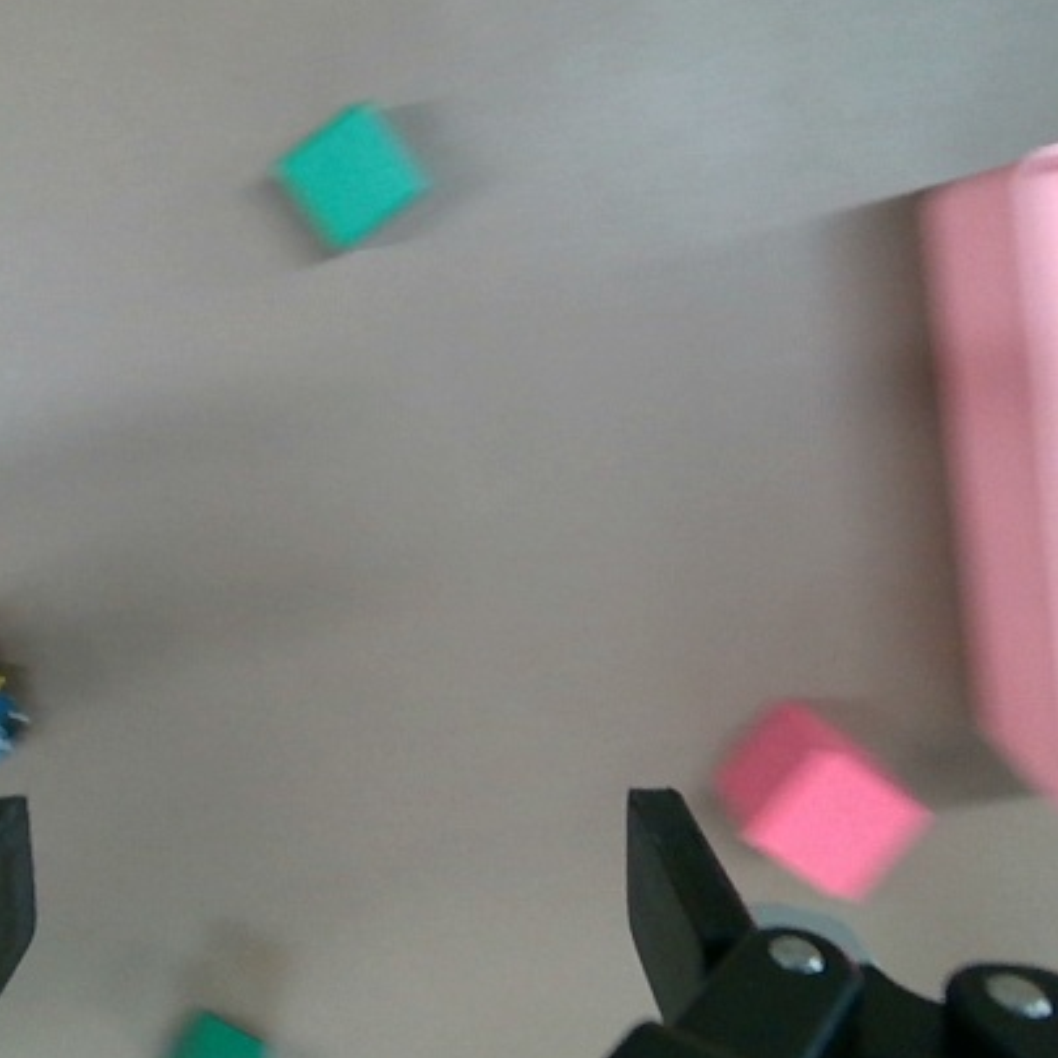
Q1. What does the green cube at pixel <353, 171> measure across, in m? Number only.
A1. 0.053

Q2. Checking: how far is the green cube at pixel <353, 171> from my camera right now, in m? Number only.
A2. 0.448

